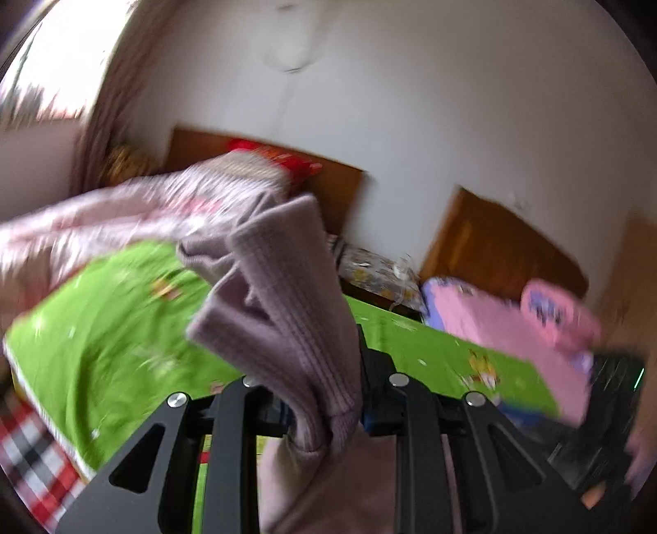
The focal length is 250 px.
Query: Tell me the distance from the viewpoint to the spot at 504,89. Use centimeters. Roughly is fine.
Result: The depth is 113 cm.
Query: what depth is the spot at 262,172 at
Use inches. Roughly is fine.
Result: It's 48 in away.
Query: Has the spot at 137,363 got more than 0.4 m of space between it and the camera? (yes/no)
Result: No
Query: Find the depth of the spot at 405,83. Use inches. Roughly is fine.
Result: Approximately 49 in.
